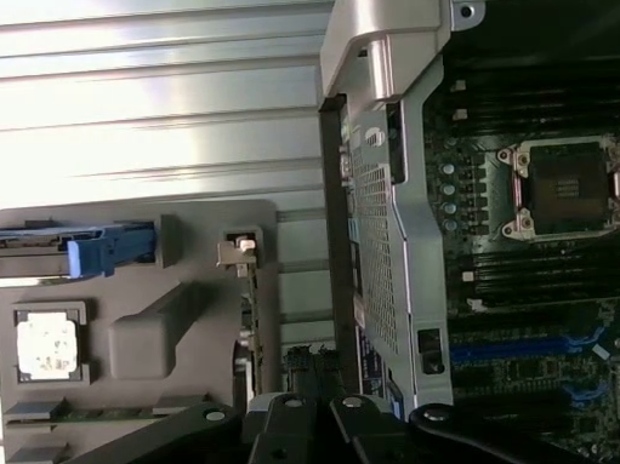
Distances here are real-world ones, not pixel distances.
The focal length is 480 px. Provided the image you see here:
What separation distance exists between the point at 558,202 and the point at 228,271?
25.3 centimetres

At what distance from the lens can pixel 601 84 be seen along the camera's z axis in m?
0.36

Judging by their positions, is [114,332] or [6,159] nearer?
[114,332]

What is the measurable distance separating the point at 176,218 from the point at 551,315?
29.4cm

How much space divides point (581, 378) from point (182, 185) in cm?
34.0

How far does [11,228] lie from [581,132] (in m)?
0.43

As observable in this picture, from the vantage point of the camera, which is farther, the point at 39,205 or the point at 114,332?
the point at 39,205

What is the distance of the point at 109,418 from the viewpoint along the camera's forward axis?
1.134 ft

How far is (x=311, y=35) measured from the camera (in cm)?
36.4

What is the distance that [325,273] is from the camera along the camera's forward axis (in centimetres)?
37.6

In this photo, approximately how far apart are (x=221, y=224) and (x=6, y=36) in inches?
8.77

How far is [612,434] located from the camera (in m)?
0.38

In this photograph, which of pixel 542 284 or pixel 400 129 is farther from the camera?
pixel 542 284

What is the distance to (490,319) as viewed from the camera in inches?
14.32

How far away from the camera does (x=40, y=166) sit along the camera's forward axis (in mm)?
361

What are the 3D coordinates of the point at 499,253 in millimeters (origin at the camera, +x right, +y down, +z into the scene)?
(140, 16, 362)

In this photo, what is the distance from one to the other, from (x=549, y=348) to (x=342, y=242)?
17.5 cm

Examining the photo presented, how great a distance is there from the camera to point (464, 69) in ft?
1.12

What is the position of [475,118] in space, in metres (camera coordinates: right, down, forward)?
(0.120, -0.083, 0.352)

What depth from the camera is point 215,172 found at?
36.8cm

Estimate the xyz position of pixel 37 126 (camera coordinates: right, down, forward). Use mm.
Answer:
(-213, -82, 359)
